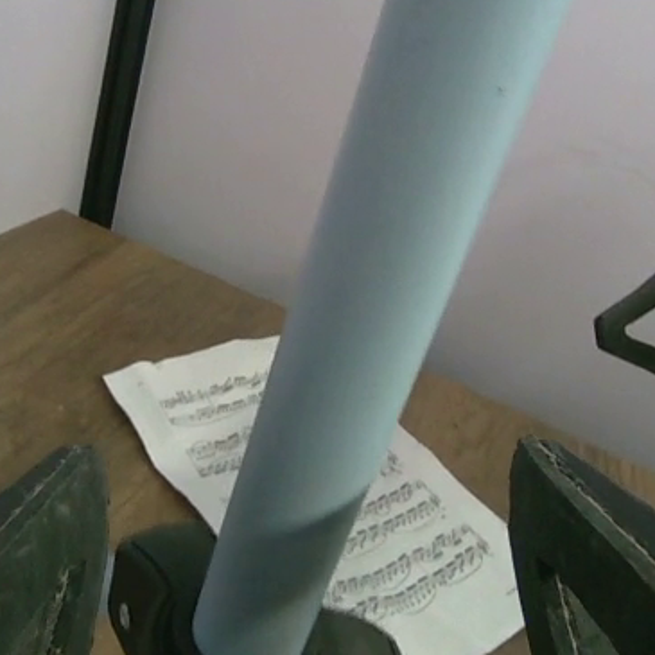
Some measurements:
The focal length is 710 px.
Operator: Along the gripper frame's vertical axis, how far is the white page at pixel 426,573 from where the gripper points?
Robot: It's 322 millimetres down.
Operator: How far is the white page at pixel 426,573 in front of your fingers, counting only the direction they point?
Robot: The white page at pixel 426,573: 247 millimetres.
Operator: The white page at pixel 426,573 — left of the gripper or not?
Robot: No.
